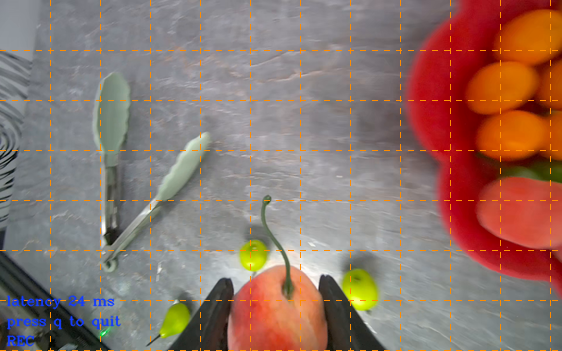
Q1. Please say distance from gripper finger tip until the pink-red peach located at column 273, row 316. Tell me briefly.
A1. 1.0 inches, roughly.

